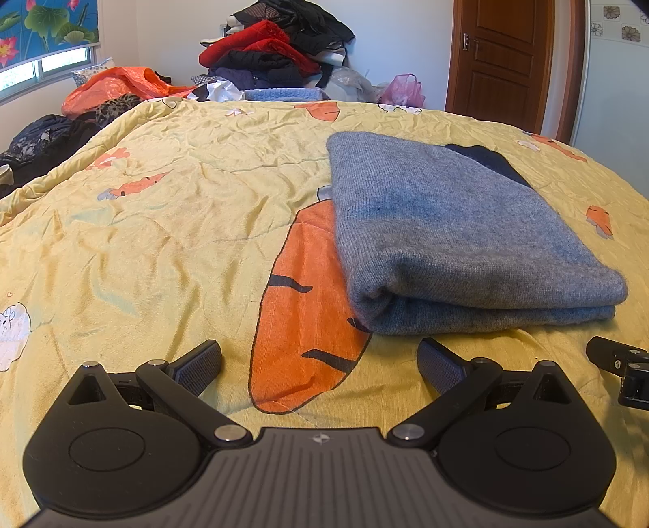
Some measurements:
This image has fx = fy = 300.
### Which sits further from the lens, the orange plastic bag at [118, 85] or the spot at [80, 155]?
the orange plastic bag at [118, 85]

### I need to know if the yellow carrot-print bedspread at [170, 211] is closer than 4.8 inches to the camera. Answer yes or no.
no

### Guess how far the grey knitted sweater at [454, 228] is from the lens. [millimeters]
approx. 190 millimeters

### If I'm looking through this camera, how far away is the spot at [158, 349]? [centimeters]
approx. 13.9 centimeters

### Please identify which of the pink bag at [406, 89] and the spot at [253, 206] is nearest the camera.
the spot at [253, 206]

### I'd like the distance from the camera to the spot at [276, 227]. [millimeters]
approx. 226 millimeters

